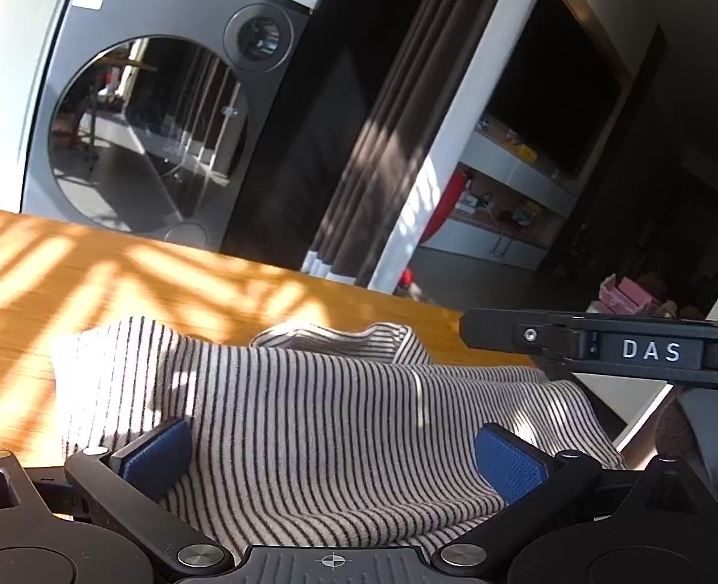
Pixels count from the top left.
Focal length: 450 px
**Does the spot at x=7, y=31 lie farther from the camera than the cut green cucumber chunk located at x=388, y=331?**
I can't spot any cut green cucumber chunk.

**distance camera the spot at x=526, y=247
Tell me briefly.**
That's 3308 mm.

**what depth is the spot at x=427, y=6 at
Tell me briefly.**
Around 1157 mm.

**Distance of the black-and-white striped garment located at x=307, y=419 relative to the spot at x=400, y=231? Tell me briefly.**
About 1166 mm apart.

